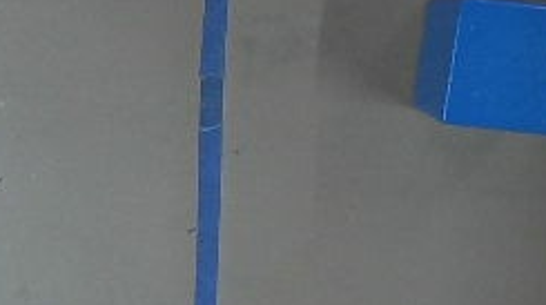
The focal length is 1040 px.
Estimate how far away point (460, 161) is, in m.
0.46
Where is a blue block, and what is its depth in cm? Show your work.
Position in the image: (500, 58)
Edges: (492, 128), (506, 0)
Apparent span = √((506 - 492)² + (128 - 0)²) = 129 px
Actual span ≈ 4.9 cm
Distance from the camera = focal length × actual span / apparent span = 1040 × 4.9 / 129 = 39.5 cm
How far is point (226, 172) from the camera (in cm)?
46.0
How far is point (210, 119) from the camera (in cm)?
45.4
